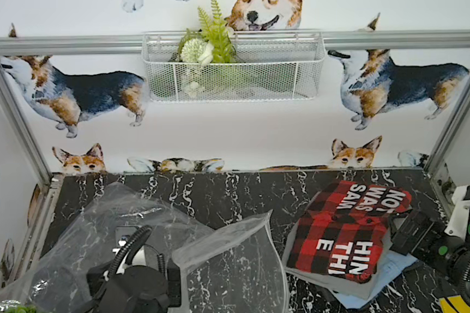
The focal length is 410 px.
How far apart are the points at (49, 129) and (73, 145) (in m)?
0.08
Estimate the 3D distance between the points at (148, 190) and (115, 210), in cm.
11.4
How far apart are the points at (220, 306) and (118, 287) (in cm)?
51.8
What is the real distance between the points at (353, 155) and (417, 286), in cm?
44.2
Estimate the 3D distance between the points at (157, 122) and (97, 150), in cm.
20.7
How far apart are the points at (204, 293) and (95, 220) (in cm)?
38.8
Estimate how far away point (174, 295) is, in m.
0.64
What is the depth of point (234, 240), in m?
0.78
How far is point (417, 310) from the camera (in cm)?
94.8
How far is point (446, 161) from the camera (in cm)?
122.7
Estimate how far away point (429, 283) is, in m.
1.00
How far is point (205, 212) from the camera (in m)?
1.15
